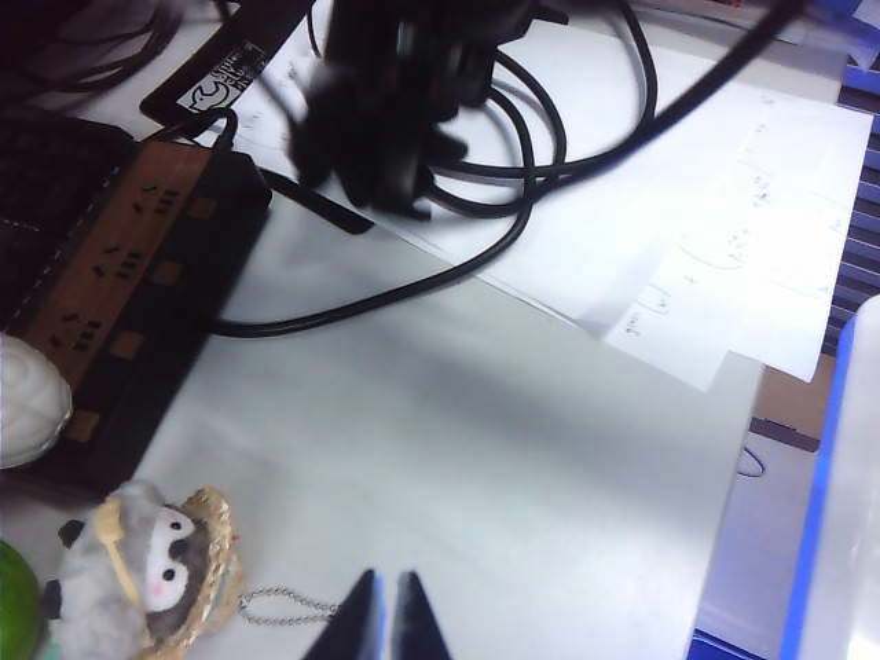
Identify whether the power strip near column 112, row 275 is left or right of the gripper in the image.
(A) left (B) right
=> (A)
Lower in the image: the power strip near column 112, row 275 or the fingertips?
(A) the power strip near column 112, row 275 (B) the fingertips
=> (B)
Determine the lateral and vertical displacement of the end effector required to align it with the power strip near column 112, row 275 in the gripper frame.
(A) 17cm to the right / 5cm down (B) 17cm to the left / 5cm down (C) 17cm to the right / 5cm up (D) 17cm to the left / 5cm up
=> (B)
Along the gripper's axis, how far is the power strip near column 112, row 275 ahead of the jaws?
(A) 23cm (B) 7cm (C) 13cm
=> (A)
